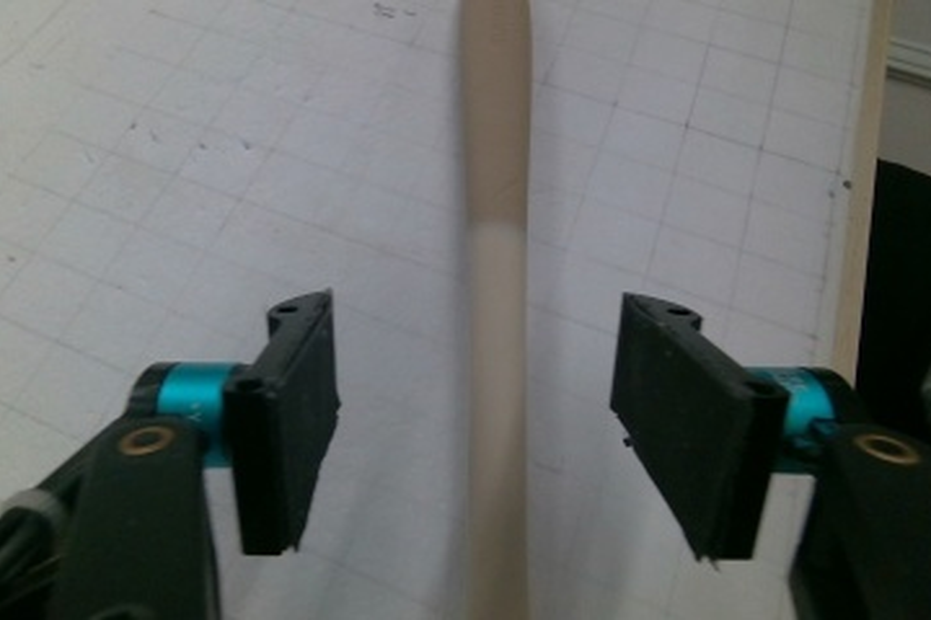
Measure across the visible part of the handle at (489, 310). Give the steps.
Real size ≈ 1.5 cm
Edge pixels: (469, 310), (526, 310)
Apparent size = 526 - 469 = 57 px
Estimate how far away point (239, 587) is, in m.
0.129
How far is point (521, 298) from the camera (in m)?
0.154
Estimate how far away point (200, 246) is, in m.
0.164
